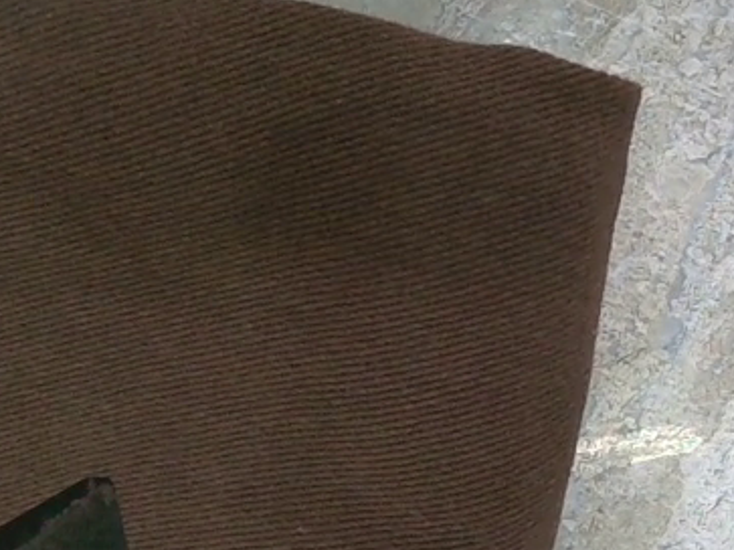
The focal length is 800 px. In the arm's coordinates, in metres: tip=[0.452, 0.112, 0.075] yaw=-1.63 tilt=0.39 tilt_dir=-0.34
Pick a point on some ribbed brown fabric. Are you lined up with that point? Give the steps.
Ribbed brown fabric: pixel (239, 255)
Going straight down, the gripper lands at: (464, 413)
Error right in the picture ≈ -0.038 m
Error up in the picture ≈ 0.027 m
Picture right, in the arm's axes = (cos(yaw), sin(yaw)) = (cos(-1.63), sin(-1.63)) = (-0.059, -0.998)
Picture up, in the arm's axes = (-sin(yaw), cos(yaw)) = (0.998, -0.059)
Move = error right × picture right + error up × picture up = -0.038 × (-0.059, -0.998) + 0.027 × (0.998, -0.059) = (0.029, 0.036) m
Goal = tip + move = (0.452, 0.112) + (0.029, 0.036) = (0.481, 0.148) m
Distance to move = √(0.029² + 0.036²) = 0.046 m
Lined up (within 0.02 m)? 0.046 ≥ 0.02, so no
